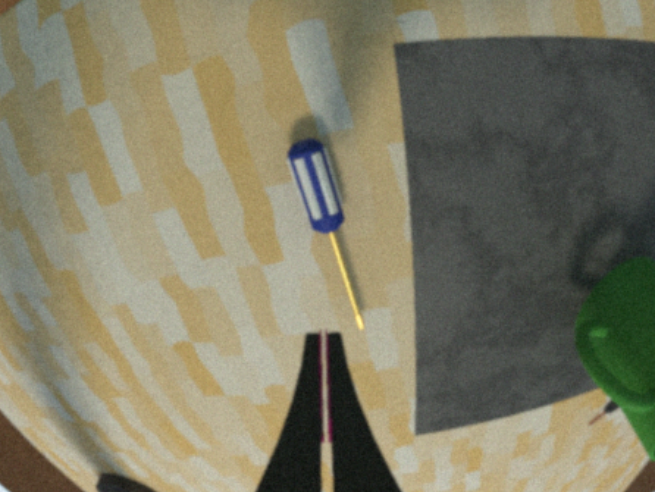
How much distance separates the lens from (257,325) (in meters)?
0.23

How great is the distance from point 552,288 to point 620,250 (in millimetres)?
57

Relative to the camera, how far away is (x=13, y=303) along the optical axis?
0.767 ft

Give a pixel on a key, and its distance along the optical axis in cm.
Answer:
(607, 410), 29.5 cm

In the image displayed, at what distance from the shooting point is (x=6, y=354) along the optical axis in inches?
10.54

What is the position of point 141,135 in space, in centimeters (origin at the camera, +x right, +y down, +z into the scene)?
(-9.4, -5.4, 17.3)

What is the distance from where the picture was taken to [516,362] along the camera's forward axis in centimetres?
25.0

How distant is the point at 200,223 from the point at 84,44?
0.378ft

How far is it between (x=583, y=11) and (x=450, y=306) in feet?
0.60

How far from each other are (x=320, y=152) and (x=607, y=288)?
0.21m

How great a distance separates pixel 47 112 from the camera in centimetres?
16.4

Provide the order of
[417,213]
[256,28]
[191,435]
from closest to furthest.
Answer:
[256,28] → [417,213] → [191,435]

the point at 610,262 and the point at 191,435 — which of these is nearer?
the point at 610,262

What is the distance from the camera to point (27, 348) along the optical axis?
25.9 cm

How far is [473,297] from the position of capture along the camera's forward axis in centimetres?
22.0

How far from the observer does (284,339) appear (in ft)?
0.77

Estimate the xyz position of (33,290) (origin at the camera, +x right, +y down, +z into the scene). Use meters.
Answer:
(-0.216, 0.039, 0.225)

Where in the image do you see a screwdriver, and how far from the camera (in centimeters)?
(320, 199), 17.1 centimeters
